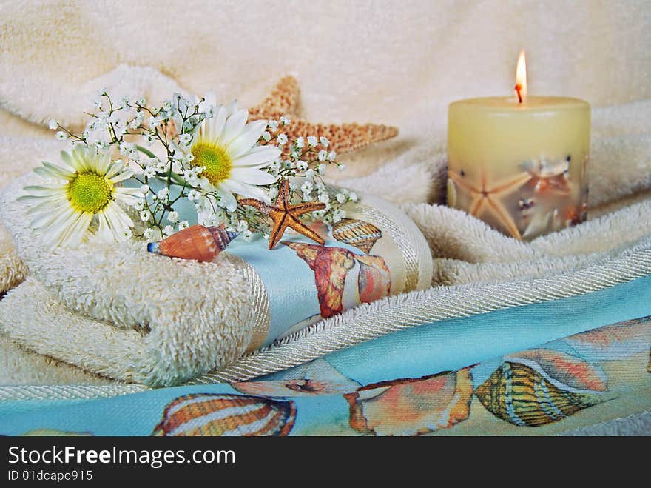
The scene depth at the white daisy seen at (81, 198) is 49.4 centimeters.
By my estimate, the lit candle seen at (520, 159) is 60.5 centimeters from the camera.
In the depth comparison of the small orange starfish seen at (286, 215) and the dried starfish seen at (305, 128), the closer one is the small orange starfish.
